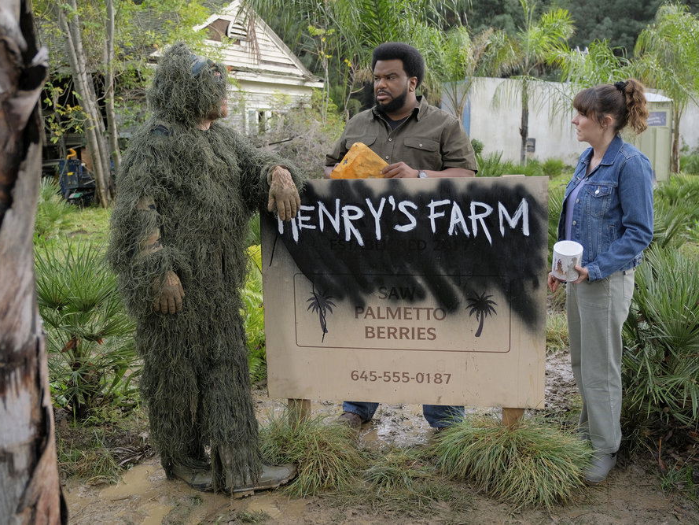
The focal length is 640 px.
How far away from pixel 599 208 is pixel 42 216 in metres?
6.05

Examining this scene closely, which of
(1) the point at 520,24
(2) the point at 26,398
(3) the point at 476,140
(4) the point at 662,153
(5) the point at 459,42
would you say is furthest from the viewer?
(1) the point at 520,24

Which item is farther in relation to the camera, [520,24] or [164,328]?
[520,24]

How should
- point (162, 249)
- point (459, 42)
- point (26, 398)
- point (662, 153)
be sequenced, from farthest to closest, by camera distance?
point (459, 42) → point (662, 153) → point (162, 249) → point (26, 398)

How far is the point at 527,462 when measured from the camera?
301 centimetres

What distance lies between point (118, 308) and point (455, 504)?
2133mm

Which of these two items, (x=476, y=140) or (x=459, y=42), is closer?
(x=459, y=42)

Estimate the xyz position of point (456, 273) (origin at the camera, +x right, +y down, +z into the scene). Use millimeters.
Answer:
(538, 55, 3207)

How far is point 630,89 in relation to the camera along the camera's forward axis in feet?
9.44

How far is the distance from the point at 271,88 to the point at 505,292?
1655 cm

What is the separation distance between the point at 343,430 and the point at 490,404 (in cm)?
78

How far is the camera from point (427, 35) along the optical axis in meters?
10.5

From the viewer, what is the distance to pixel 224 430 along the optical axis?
2991 mm

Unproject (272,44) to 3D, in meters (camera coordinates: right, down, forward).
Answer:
(-2.27, -6.42, 18.80)

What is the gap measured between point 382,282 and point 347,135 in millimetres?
1042

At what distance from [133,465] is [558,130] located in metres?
23.6

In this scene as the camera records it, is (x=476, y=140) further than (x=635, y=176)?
Yes

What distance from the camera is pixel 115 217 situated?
2764 millimetres

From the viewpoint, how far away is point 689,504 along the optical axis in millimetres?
2880

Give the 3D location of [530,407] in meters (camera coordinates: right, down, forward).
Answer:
(0.90, 0.72, 3.19)

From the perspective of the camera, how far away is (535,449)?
304 cm

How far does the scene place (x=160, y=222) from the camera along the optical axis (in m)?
2.81

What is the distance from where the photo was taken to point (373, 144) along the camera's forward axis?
3.73 meters
